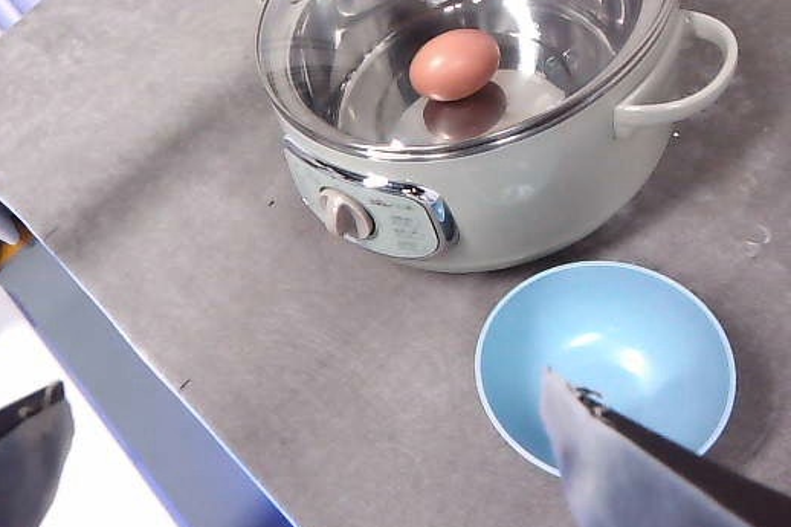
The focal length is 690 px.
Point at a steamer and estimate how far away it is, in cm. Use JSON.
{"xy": [486, 208], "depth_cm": 36.6}
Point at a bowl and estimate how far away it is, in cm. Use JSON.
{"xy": [606, 362], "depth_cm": 38.4}
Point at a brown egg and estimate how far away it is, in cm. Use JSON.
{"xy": [454, 63], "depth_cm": 42.4}
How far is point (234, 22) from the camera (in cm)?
68.3
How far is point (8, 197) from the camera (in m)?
0.655
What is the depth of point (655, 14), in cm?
34.1
